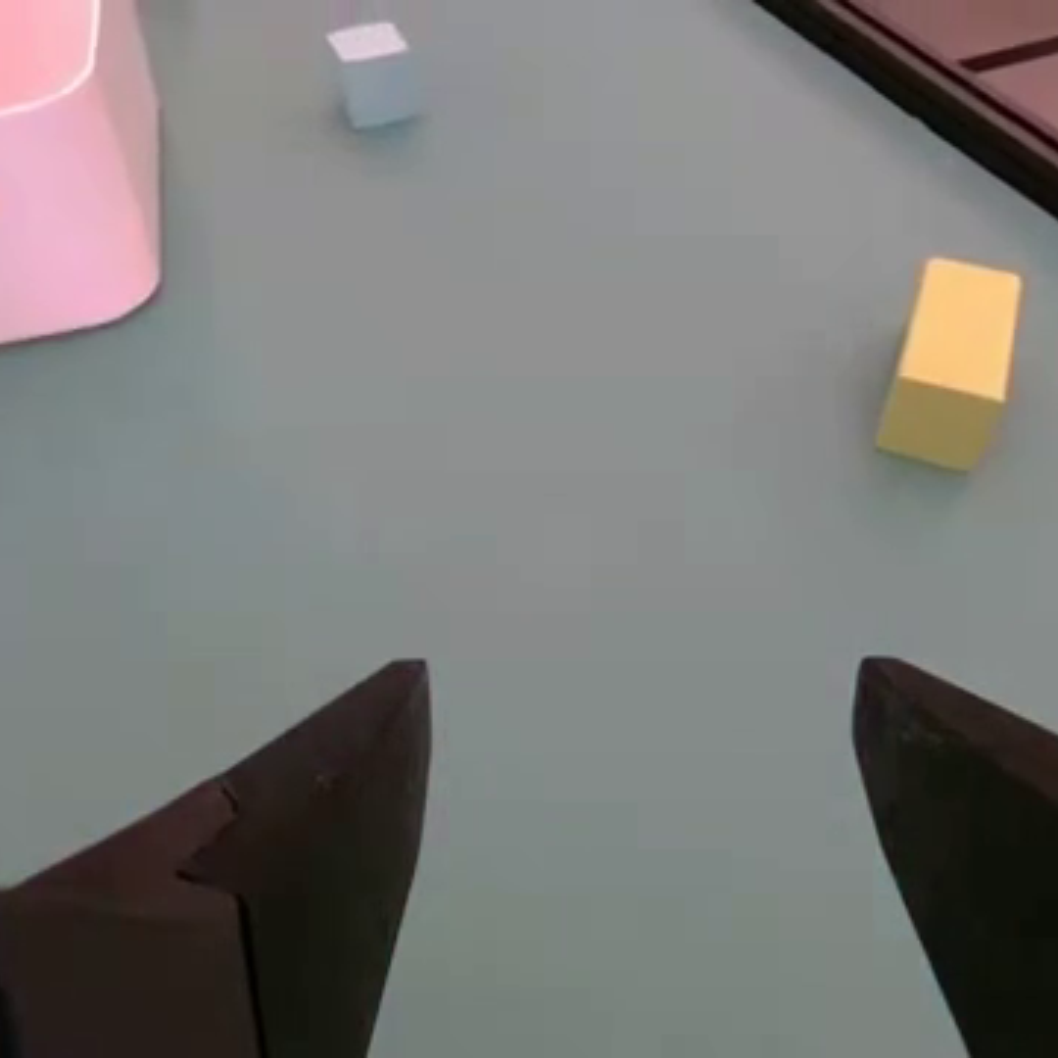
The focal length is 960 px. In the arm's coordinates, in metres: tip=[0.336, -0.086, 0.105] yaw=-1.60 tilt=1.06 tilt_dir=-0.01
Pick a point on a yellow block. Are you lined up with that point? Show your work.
Yellow block: pixel (944, 407)
Spot straight below the gripper: (621, 982)
Offset right in the picture ≈ 0.099 m
Offset up in the picture ≈ 0.147 m
Picture right, in the arm's axes = (cos(yaw), sin(yaw)) = (cos(-1.60), sin(-1.60)) = (-0.029, -1.000)
Picture up, in the arm's axes = (-sin(yaw), cos(yaw)) = (1.000, -0.029)
Move = offset right × picture right + offset up × picture up = 0.099 × (-0.029, -1.000) + 0.147 × (1.000, -0.029) = (0.144, -0.103) m
Goal = tip + move = (0.336, -0.086) + (0.144, -0.103) = (0.480, -0.189) m
Length of the move = √(0.144² + (-0.103)²) = 0.177 m
Lined up (within 0.02 m)? 0.177 ≥ 0.02, so no
